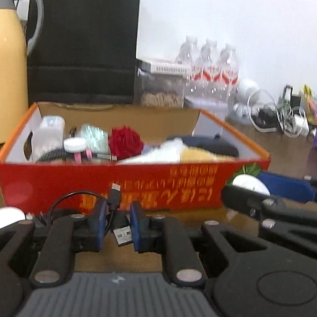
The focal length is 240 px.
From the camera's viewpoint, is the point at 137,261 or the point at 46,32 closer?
the point at 137,261

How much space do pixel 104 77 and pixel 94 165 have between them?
0.346 meters

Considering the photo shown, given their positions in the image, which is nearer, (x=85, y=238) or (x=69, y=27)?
(x=85, y=238)

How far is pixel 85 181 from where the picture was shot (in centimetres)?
23.2

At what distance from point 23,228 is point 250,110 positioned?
737 millimetres

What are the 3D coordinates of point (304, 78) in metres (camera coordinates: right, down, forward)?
(0.578, -0.291, 0.775)

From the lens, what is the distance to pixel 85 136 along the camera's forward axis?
12.42 inches

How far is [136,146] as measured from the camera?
1.140ft

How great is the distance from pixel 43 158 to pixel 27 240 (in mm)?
227

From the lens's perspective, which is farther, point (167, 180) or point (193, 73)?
point (193, 73)

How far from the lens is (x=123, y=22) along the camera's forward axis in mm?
462

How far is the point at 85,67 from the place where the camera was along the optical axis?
493 mm

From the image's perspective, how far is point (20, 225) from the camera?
86 millimetres

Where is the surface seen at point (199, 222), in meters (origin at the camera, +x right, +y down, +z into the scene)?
(0.050, 0.076, 0.278)

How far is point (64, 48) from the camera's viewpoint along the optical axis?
46.4cm

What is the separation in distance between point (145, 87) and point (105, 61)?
4.20 inches

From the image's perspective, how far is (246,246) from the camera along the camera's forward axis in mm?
84
